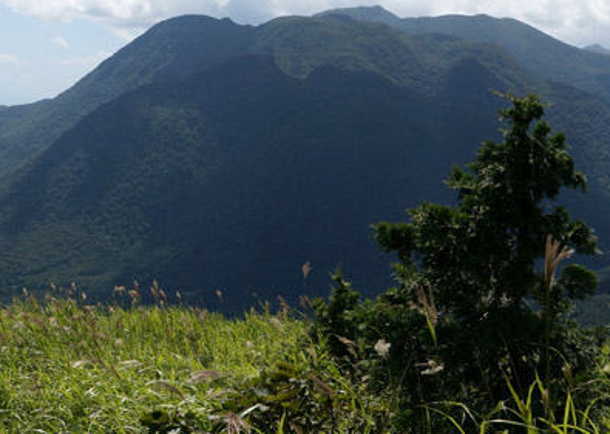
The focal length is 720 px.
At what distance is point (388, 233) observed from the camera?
4.34 m

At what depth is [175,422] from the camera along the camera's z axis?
3895 millimetres

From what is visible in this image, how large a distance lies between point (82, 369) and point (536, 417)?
11.5 ft

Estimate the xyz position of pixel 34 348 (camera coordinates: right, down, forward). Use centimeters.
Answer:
(-267, 130, 700)

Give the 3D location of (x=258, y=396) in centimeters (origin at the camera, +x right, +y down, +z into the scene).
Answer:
(-24, 92, 367)

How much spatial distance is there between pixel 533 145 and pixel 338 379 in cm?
172

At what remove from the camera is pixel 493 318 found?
3908 millimetres

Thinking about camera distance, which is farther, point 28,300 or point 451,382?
point 28,300

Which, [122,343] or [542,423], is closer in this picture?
[542,423]

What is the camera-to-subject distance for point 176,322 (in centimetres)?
772

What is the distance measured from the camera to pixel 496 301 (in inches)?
157

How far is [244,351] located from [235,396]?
2.72 metres

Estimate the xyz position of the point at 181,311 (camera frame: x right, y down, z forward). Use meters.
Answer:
(-1.40, 1.07, 8.06)

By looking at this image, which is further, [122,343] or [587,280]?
[122,343]

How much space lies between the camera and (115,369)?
15.7ft

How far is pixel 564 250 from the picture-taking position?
3127 millimetres

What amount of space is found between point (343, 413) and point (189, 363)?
2276 millimetres

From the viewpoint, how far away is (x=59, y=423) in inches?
185

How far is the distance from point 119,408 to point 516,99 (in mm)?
3017

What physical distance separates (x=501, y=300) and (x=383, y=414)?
90cm

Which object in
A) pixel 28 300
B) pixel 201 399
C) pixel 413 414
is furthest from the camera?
pixel 28 300

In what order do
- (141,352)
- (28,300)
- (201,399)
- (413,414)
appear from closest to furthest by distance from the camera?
(413,414) < (201,399) < (141,352) < (28,300)

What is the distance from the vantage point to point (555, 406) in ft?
12.2
